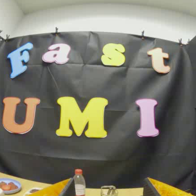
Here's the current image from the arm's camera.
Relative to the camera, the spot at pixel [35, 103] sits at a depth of 40.7 in.
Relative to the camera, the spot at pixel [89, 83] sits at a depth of 42.0 in.
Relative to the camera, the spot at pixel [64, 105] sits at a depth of 40.3 in.
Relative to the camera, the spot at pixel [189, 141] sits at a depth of 34.7 in.
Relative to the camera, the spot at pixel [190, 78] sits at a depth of 40.4 in.
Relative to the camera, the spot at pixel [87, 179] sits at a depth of 33.5 in.
